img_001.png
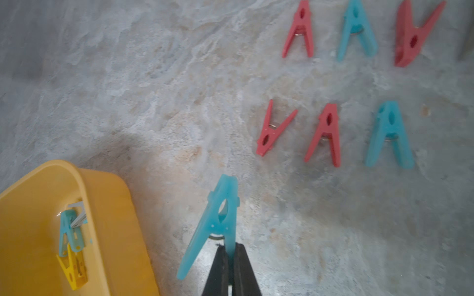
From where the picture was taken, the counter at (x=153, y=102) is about 9.0 inches away.
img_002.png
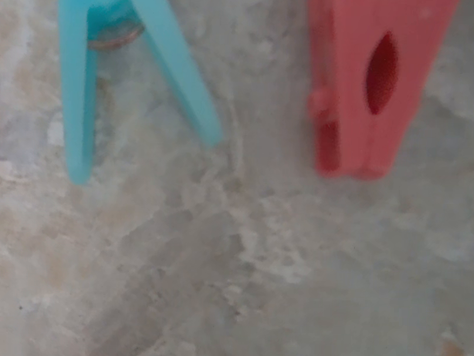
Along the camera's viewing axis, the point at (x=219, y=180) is 3.5 inches out.
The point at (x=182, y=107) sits 3.5 inches from the camera.
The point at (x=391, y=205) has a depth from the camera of 3.7 inches.
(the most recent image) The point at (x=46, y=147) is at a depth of 3.3 inches.
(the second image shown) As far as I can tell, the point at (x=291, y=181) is 3.6 inches from the camera.
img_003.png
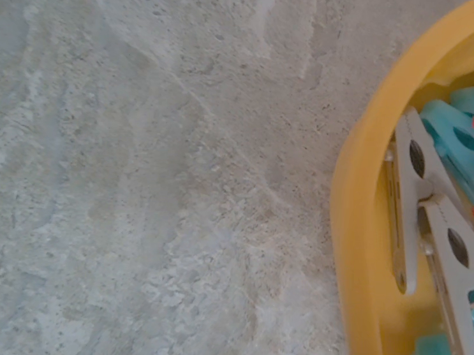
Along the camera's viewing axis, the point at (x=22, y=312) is 5.7 inches out.
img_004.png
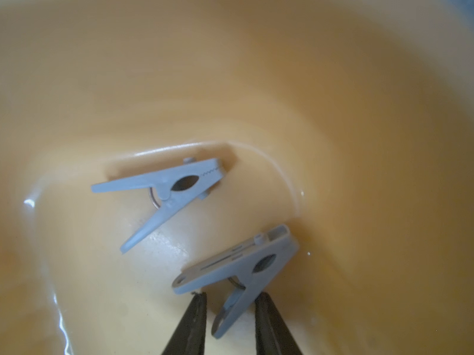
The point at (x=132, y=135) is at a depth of 3.3 inches.
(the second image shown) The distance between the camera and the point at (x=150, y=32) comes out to 3.0 inches.
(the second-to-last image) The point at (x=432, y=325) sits 5.4 inches from the camera.
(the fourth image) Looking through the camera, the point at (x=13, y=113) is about 2.9 inches away.
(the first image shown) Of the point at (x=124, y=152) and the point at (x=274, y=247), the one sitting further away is the point at (x=124, y=152).
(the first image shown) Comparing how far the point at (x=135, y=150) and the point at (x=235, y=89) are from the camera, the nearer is the point at (x=235, y=89).
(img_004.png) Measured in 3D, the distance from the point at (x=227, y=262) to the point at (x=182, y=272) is 1.0 inches.
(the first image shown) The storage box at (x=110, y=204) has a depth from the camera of 6.9 inches.
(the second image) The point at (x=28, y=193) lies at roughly 3.2 inches from the camera.
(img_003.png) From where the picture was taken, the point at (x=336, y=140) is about 5.4 inches away.
